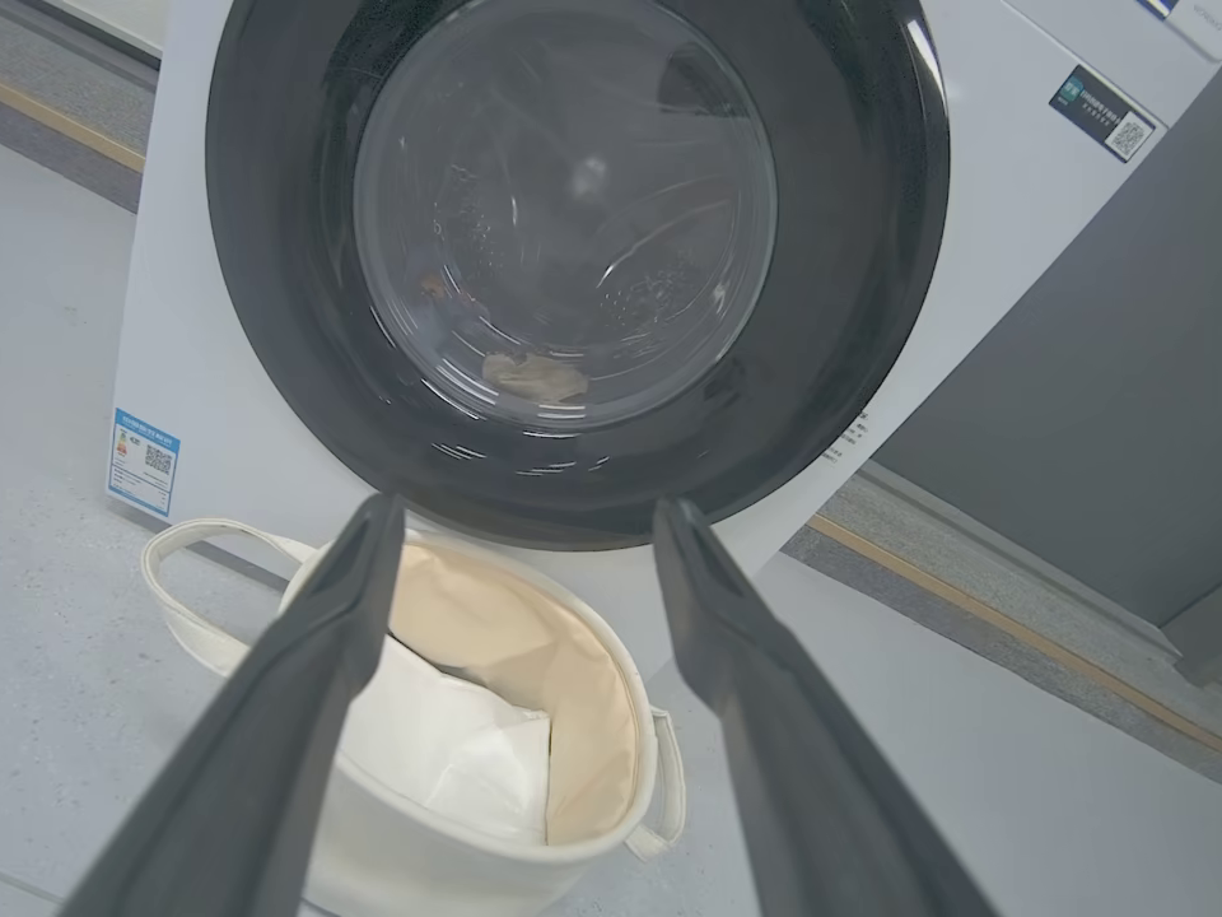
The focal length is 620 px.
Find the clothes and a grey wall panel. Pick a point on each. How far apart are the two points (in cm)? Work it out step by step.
Clothes: at (533, 376), depth ≈ 57.4 cm
Grey wall panel: at (1175, 369), depth ≈ 137.3 cm
Offset in the image plane ≈ 147.0 cm
Depth offset = 137.3 − 57.4 = 79.9 cm
Distance = √(offset in the image plane² + depth offset²) = √(147.0² + 79.9²) = 167.3 cm
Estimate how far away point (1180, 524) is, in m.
1.566
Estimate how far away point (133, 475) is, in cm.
64.9
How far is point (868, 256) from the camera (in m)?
0.412
